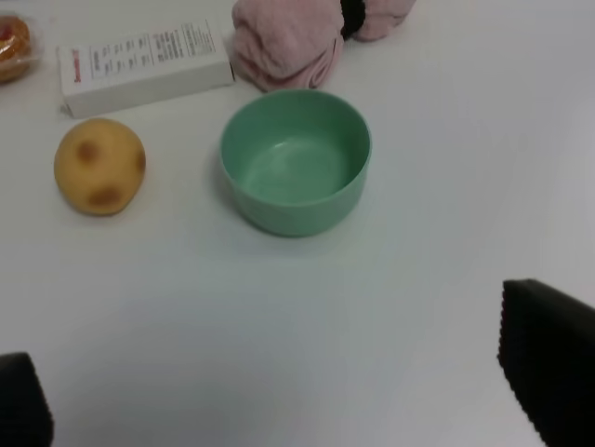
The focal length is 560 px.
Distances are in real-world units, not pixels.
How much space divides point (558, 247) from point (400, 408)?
0.528 feet

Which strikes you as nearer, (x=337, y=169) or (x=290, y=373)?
(x=290, y=373)

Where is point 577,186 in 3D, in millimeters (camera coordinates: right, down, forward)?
(209, -29, 418)

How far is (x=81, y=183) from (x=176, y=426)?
178 mm

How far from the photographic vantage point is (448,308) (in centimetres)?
36.9

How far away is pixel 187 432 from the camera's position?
1.101 ft

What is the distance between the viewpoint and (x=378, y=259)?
393 mm

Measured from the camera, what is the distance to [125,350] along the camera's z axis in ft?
1.205

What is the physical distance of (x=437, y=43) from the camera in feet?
1.700

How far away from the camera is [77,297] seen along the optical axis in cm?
39.2

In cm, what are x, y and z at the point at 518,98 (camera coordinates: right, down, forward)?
(18.7, -10.7, 47.3)

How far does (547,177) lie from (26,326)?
38.7 centimetres

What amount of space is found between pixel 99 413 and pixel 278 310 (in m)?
0.127

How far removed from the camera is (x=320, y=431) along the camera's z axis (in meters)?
0.331

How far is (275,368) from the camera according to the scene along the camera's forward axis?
0.354 metres

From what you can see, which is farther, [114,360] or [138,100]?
[138,100]

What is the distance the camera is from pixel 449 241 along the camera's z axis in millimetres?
398

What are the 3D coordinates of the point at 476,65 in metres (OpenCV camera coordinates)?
(0.160, -0.142, 0.498)

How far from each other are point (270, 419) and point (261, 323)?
0.204 ft

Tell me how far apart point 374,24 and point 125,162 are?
25.8cm
